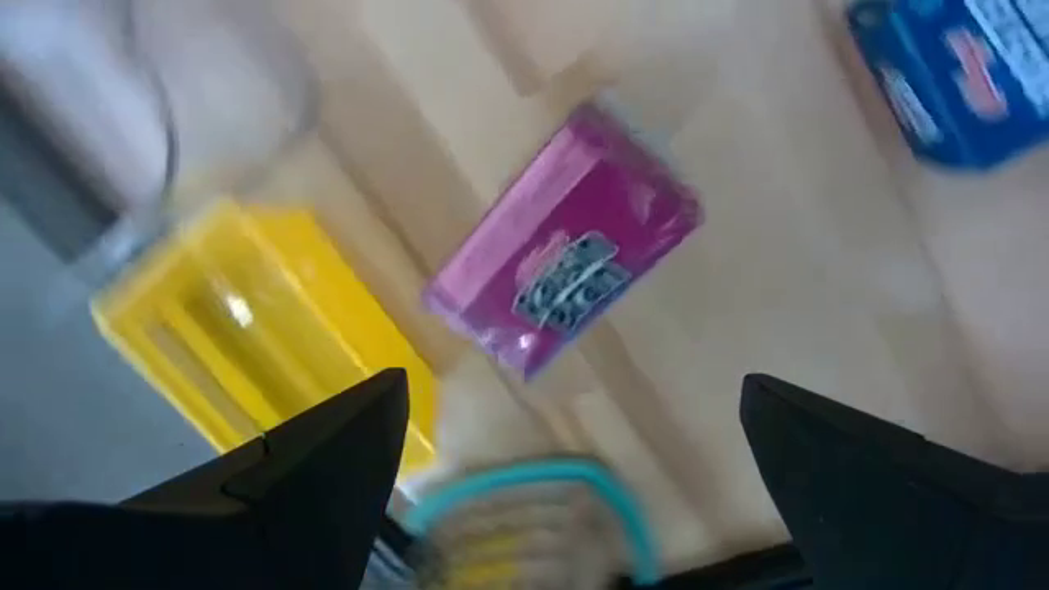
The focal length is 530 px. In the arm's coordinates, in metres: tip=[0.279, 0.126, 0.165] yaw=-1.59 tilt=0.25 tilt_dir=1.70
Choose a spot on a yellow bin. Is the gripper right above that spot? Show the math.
Yellow bin: at (241, 317)
Where the gripper would land: (599, 327)
Gap right in the picture ≈ -0.219 m
Gap up in the picture ≈ -0.065 m
Picture right, in the arm's axes = (cos(yaw), sin(yaw)) = (cos(-1.59), sin(-1.59)) = (-0.019, -1.000)
Picture up, in the arm's axes = (-sin(yaw), cos(yaw)) = (1.000, -0.019)
Move = gap right * picture right + gap up * picture up = -0.219 * (-0.019, -1.000) + (-0.065) * (1.000, -0.019) = (-0.061, 0.220) m
Target = tip + move = (0.279, 0.126) + (-0.061, 0.220) = (0.218, 0.346) m
Length of the move = sqrt((-0.061)^2 + 0.220^2) = 0.228 m
Lined up (within 0.02 m)? 0.228 >= 0.02, so no
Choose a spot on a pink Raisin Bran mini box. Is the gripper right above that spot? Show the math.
Pink Raisin Bran mini box: at (595, 212)
Where the gripper would land: (599, 327)
Gap right in the picture ≈ -0.003 m
Gap up in the picture ≈ 0.030 m
Picture right, in the arm's axes = (cos(yaw), sin(yaw)) = (cos(-1.59), sin(-1.59)) = (-0.019, -1.000)
Picture up, in the arm's axes = (-sin(yaw), cos(yaw)) = (1.000, -0.019)
Move = gap right * picture right + gap up * picture up = -0.003 * (-0.019, -1.000) + 0.030 * (1.000, -0.019) = (0.030, 0.002) m
Target = tip + move = (0.279, 0.126) + (0.030, 0.002) = (0.309, 0.128) m
Length of the move = sqrt(0.030^2 + 0.002^2) = 0.030 m
Lined up (within 0.02 m)? 0.030 >= 0.02, so no
